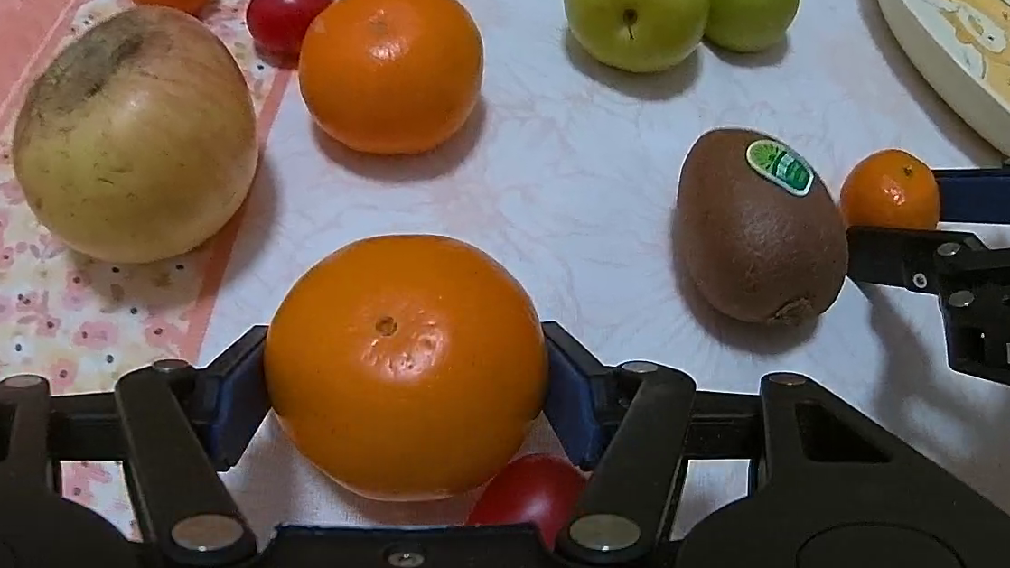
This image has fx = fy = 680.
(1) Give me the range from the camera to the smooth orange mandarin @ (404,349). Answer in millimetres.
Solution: I'd estimate 119 mm.
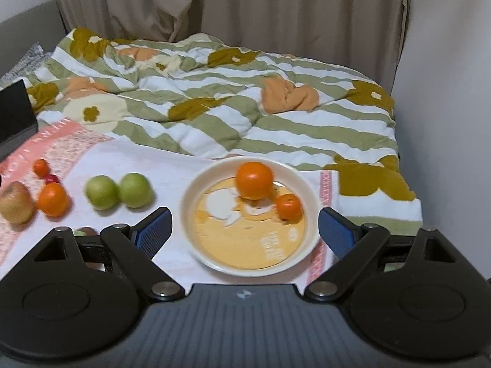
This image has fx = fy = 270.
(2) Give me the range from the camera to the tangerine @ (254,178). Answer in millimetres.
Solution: I'd estimate 380 mm.
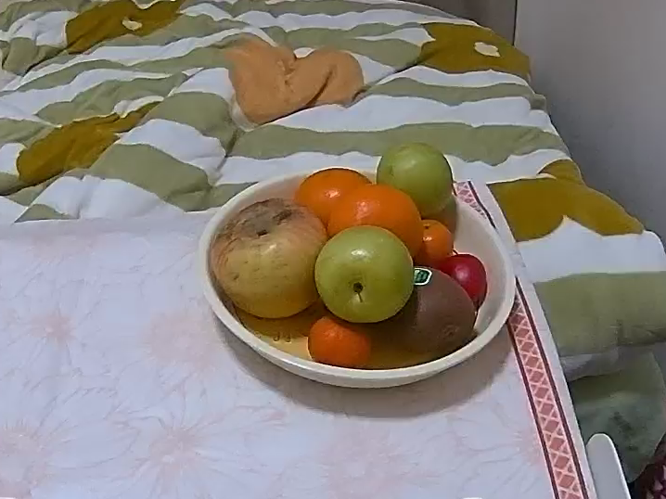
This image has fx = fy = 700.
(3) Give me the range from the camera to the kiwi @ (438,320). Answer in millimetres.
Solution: I'd estimate 386 mm.
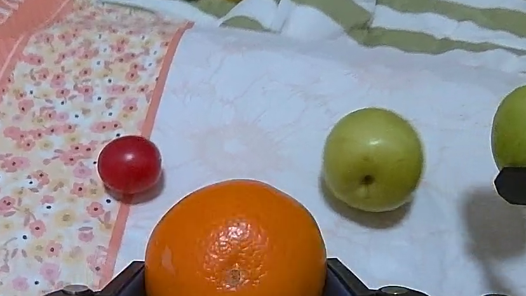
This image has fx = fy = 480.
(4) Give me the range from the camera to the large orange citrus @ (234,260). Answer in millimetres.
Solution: I'd estimate 126 mm.
